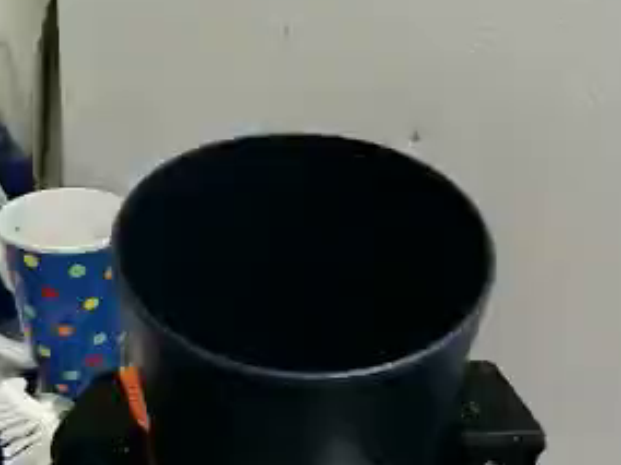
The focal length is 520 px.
Operator: How far do you reckon the brush @ [12, 431] is from the spotted mug @ [62, 291]?
a: 86 millimetres b: 43 millimetres c: 342 millimetres d: 171 millimetres
Robot: a
Operator: Tell me the distance between the camera and the spotted mug @ [62, 291].
a: 214 millimetres b: 320 millimetres
Robot: b
Operator: Please give distance of point [313, 81] from point [539, 197].
a: 119 millimetres b: 61 millimetres
Robot: a
Operator: For this image, is point [165, 7] less than 720 millimetres away from the camera?
a: No b: Yes
Robot: b
